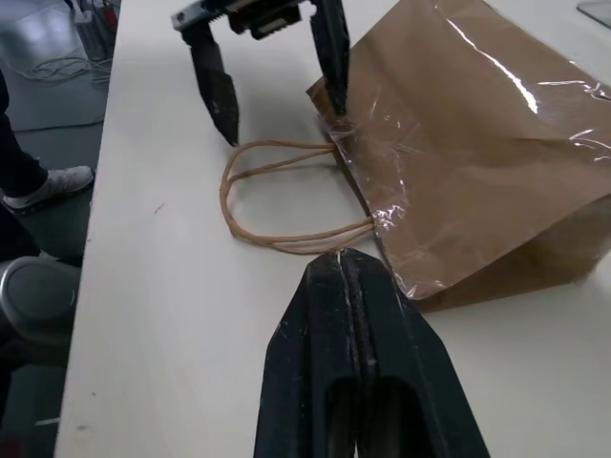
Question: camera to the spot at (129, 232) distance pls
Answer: Somewhere near 23.2cm.

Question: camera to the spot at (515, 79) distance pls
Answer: Somewhere near 18.9cm.

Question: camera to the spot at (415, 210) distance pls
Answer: Somewhere near 20.8cm.

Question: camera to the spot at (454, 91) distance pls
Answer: Somewhere near 20.8cm.

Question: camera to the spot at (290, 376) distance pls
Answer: Somewhere near 6.0cm.

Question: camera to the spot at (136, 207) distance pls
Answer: Somewhere near 24.4cm.

